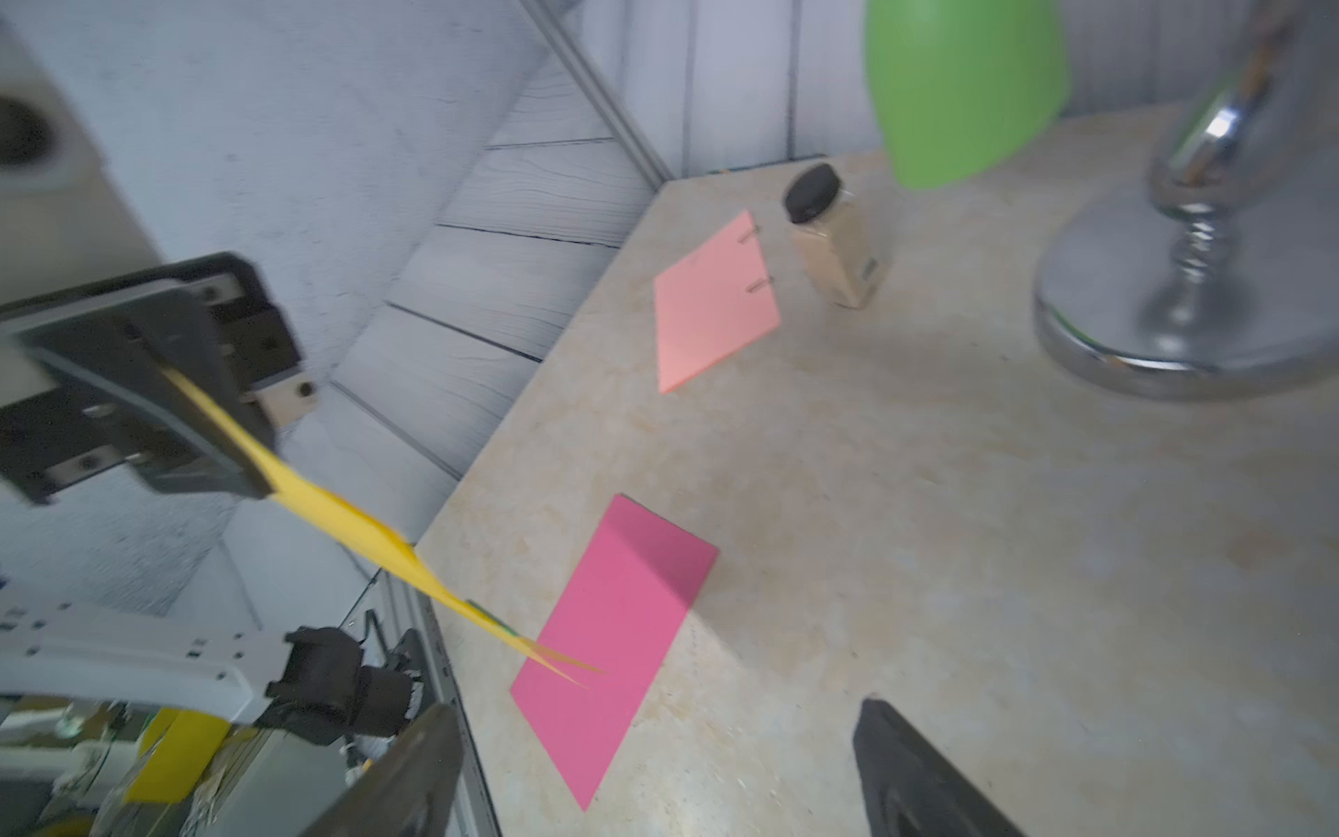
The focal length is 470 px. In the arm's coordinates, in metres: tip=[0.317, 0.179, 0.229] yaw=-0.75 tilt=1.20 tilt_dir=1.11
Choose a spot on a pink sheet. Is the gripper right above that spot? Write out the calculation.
Pink sheet: at (639, 577)
Where the gripper would land: (924, 781)
Gap right in the image ≈ -0.192 m
Gap up in the image ≈ 0.144 m
Image right, in the arm's axes = (cos(yaw), sin(yaw)) = (cos(-0.75), sin(-0.75)) = (0.732, -0.682)
Image up, in the arm's axes = (-sin(yaw), cos(yaw)) = (0.682, 0.732)
Move = gap right * image right + gap up * image up = -0.192 * (0.732, -0.682) + 0.144 * (0.682, 0.732) = (-0.042, 0.236) m
Goal = tip + move = (0.317, 0.179) + (-0.042, 0.236) = (0.275, 0.415) m
Length of the move = sqrt((-0.042)^2 + 0.236^2) = 0.240 m
Lined up (within 0.02 m)? 0.240 >= 0.02, so no
